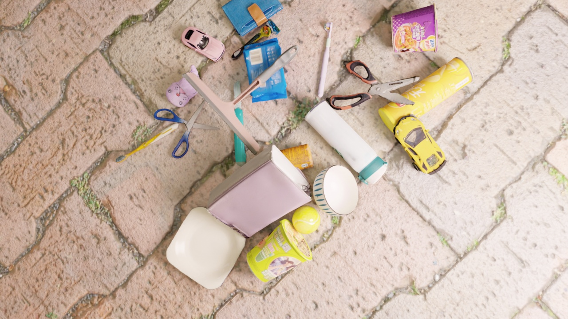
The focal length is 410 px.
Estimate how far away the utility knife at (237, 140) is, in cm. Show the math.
Edge pixels: (236, 81), (241, 165)
True span across the view ≈ 21.3 cm
Span in the image = √((241 − 236)² + (165 − 81)²) = 84 px
Distance = focal length × true span / span in the image = 410 × 21.3 / 84 = 104.0 cm
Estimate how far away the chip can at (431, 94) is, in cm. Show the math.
Edge pixels: (384, 123), (467, 66)
True span across the view ≈ 23.3 cm
Span in the image = √((467 − 384)² + (123 − 66)²) = 101 px
Distance = focal length × true span / span in the image = 410 × 23.3 / 101 = 94.6 cm
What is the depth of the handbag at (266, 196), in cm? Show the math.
Edge pixels: (219, 220), (296, 167)
True span across the view ≈ 21.3 cm
Span in the image = √((296 − 219)² + (220 − 167)²) = 93 px
Distance = focal length × true span / span in the image = 410 × 21.3 / 93 = 93.9 cm
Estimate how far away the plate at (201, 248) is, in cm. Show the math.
Edge pixels: (178, 229), (233, 267)
True span across the view ≈ 16.2 cm
Span in the image = √((233 − 178)² + (267 − 229)²) = 67 px
Distance = focal length × true span / span in the image = 410 × 16.2 / 67 = 99.1 cm
